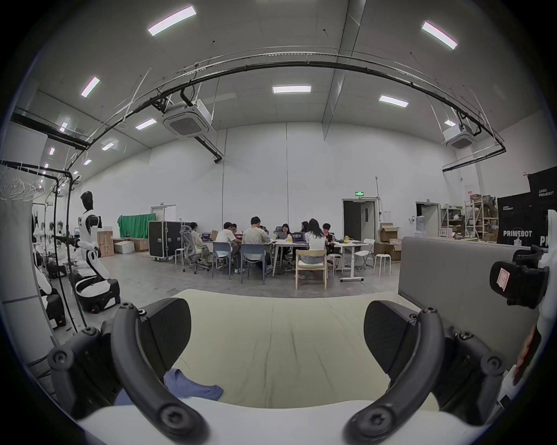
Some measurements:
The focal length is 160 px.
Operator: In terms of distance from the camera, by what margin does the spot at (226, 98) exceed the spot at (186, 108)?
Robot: Estimated 6.9 ft.
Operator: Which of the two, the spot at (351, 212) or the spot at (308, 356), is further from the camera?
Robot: The spot at (351, 212) sits farther back.
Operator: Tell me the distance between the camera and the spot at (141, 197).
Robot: 22.1 ft.
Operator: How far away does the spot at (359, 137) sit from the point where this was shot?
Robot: Approximately 19.5 ft.
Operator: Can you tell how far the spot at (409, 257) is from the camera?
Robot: Maybe 3.4 ft.
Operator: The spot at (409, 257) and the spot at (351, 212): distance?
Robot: Around 20.1 ft, point to point.
